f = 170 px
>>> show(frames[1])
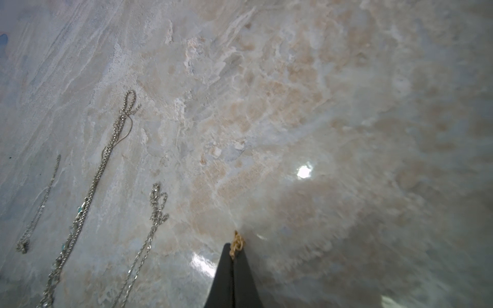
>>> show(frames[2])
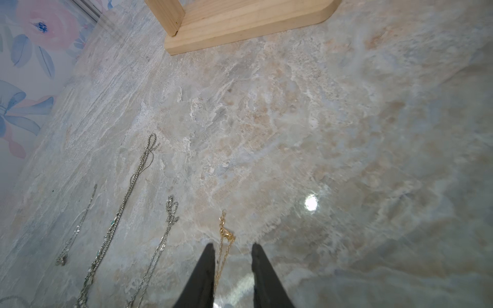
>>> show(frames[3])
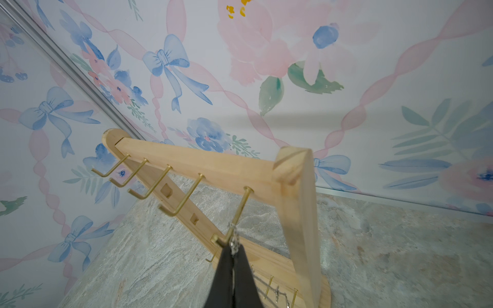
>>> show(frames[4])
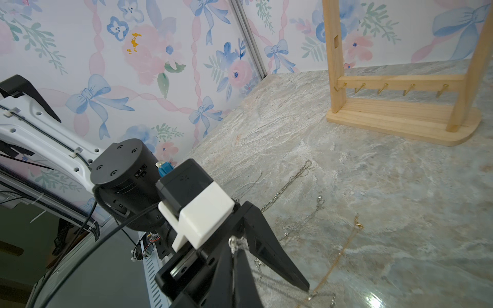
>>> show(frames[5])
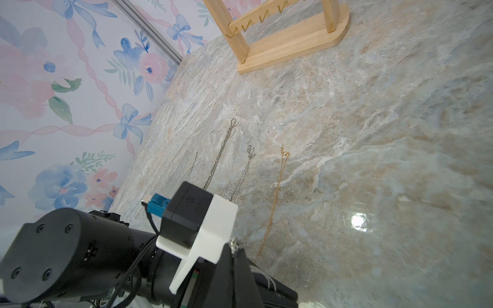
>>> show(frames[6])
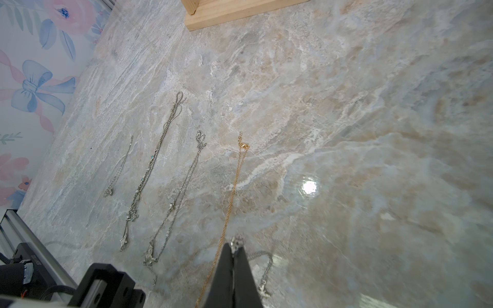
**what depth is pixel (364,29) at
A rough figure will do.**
192 millimeters

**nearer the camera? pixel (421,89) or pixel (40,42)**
Pixel (421,89)

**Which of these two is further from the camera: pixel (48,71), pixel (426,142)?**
Pixel (48,71)

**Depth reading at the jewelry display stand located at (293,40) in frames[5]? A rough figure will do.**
369 millimeters

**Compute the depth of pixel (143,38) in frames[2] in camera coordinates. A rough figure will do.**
358 millimeters

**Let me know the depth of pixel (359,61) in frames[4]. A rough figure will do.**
575 millimeters

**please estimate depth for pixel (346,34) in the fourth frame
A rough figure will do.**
553 millimeters

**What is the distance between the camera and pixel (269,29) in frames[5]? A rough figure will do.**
467 millimeters

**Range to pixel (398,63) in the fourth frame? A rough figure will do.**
508 millimeters

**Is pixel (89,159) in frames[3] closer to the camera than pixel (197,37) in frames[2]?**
No

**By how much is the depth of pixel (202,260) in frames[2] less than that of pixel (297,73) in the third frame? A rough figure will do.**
206 millimeters

